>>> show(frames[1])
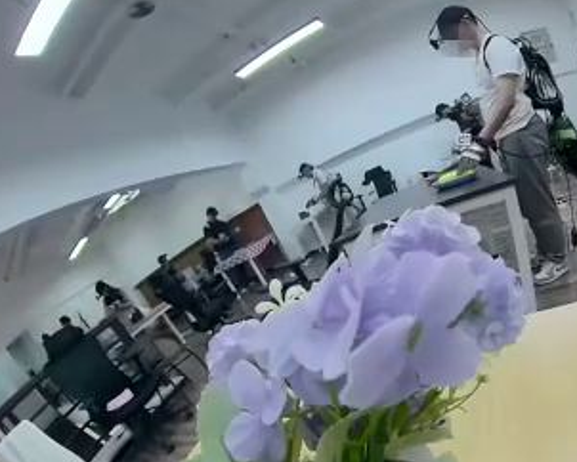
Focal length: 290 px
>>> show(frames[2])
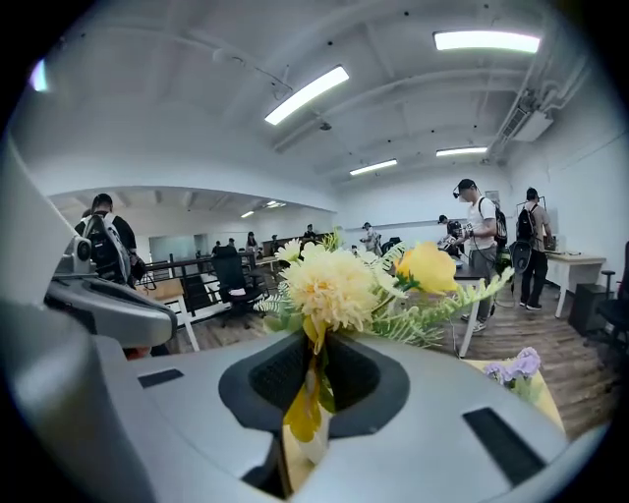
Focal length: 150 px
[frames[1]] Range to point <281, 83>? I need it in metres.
~5.50 metres
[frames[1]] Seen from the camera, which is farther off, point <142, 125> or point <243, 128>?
point <243, 128>
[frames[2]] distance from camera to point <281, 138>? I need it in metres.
~3.11 metres
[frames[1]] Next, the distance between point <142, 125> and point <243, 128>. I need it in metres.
~2.19 metres
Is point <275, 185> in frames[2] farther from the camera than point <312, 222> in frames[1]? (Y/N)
N
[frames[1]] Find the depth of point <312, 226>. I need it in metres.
~6.08 metres
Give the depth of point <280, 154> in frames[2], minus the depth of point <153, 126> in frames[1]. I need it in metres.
-0.81 metres
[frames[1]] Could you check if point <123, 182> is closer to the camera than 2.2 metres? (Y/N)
N
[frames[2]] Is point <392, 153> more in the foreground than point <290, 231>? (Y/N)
Y
